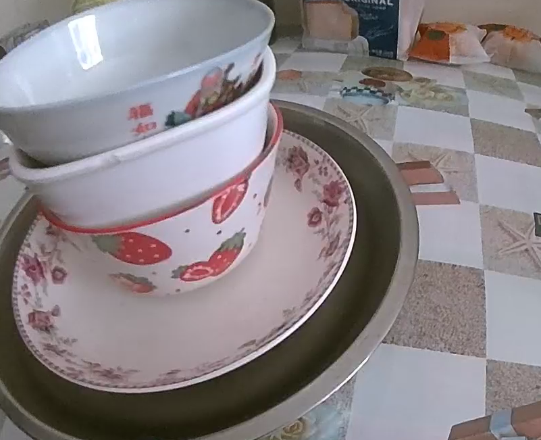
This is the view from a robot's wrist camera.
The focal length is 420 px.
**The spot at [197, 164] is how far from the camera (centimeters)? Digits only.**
13.6

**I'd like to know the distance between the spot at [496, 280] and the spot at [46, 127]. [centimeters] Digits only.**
23.7

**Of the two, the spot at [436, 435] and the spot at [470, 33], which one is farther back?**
spot at [470, 33]

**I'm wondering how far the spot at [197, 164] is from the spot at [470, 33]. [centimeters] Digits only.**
43.2

